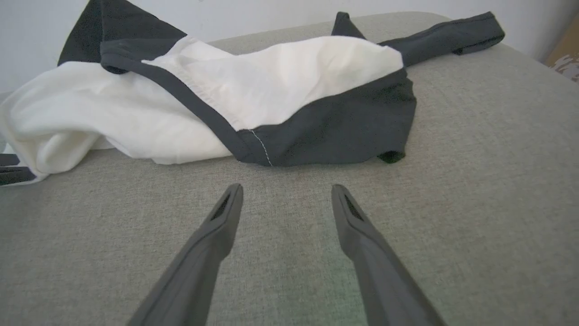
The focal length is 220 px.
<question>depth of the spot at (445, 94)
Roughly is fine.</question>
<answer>~182mm</answer>
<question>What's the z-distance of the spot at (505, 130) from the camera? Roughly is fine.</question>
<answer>~153mm</answer>
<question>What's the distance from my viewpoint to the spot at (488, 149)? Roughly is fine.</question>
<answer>~144mm</answer>
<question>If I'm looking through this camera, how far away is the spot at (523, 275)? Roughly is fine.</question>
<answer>~100mm</answer>
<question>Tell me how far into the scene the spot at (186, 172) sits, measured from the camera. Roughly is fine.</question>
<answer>~157mm</answer>
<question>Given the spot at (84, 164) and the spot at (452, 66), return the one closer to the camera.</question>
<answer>The spot at (84, 164)</answer>
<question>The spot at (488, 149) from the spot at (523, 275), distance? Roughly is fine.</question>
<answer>~80mm</answer>
